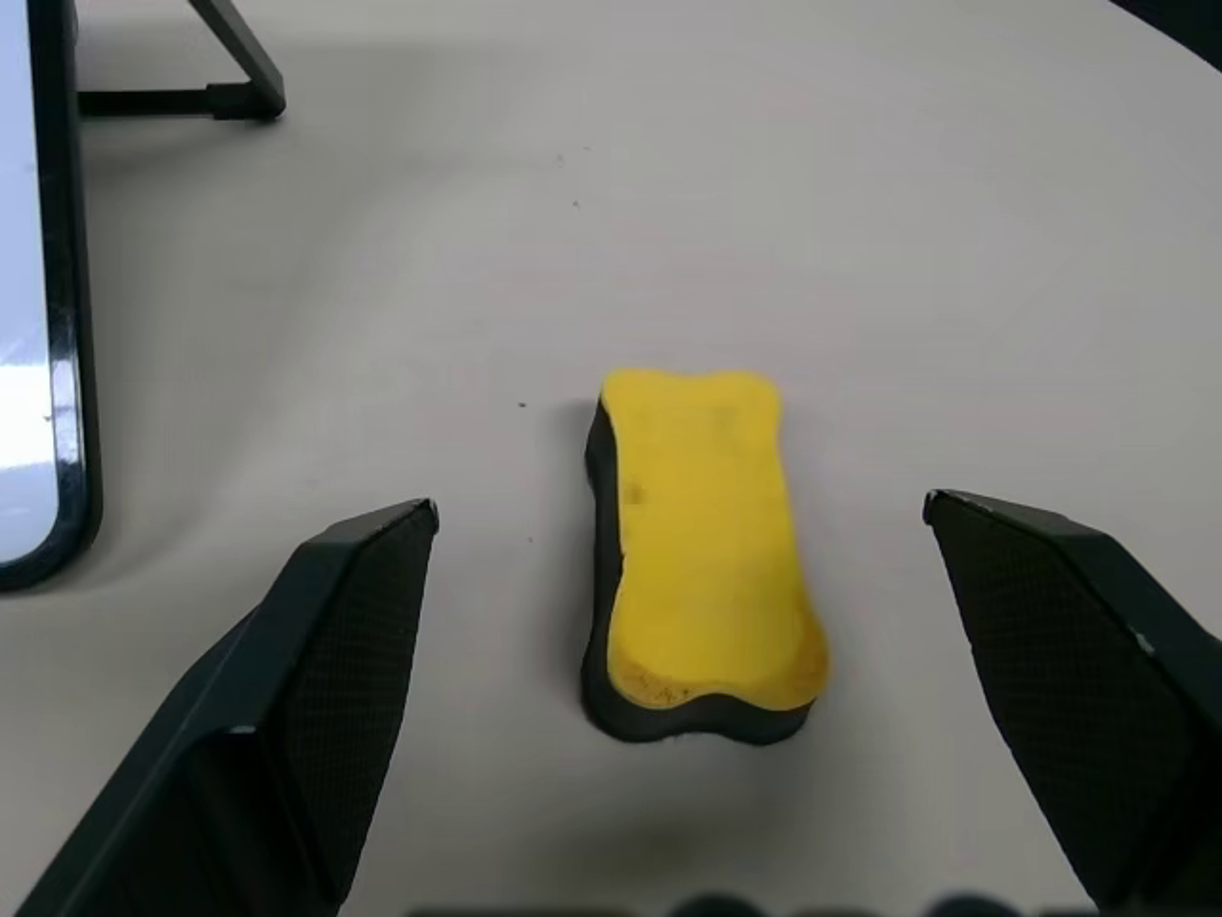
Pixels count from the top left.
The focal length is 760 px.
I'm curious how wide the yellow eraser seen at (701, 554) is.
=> 3.2 centimetres
